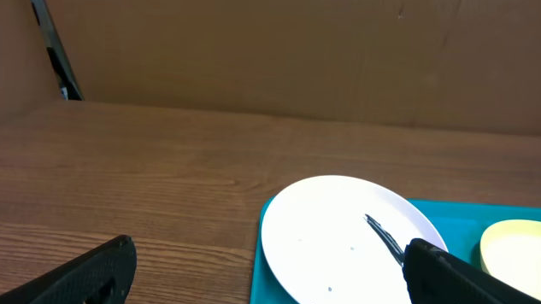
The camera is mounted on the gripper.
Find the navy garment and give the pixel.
no navy garment in this image
Give the pixel coordinates of a white plate.
(338, 229)
Depth reading at pixel (294, 102)? (Unit: cm) Roughly is fine.
60 centimetres
Let me know the depth of the brown cardboard wall @ (295, 49). (Unit: cm) Roughly is fine.
54 centimetres
